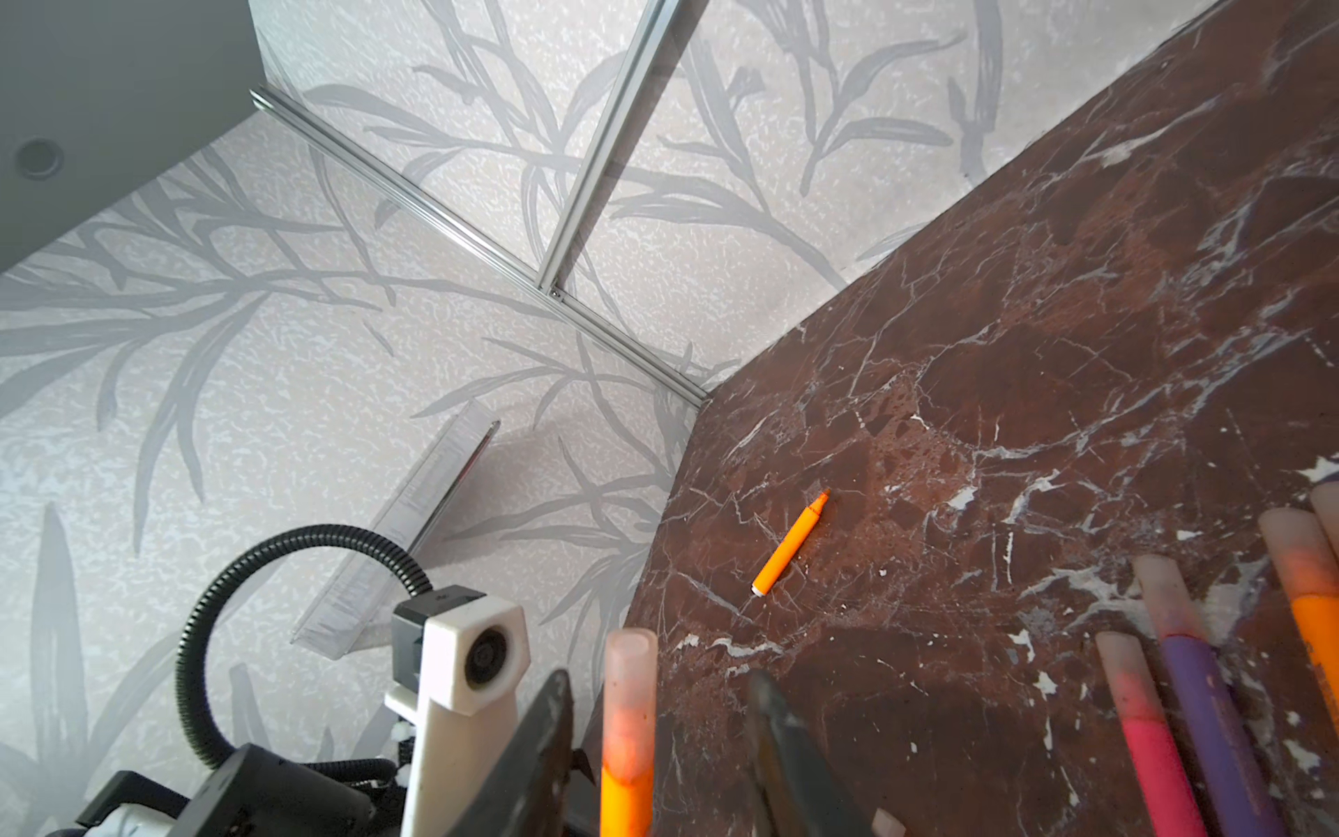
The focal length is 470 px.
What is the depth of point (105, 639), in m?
0.544
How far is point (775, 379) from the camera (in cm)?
71.8
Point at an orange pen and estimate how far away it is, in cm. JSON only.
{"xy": [811, 513], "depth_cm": 46.3}
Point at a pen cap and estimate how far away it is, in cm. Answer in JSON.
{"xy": [1174, 614], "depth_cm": 20.9}
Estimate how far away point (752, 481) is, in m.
0.624
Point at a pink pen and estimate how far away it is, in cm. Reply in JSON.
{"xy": [1155, 757], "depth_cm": 19.2}
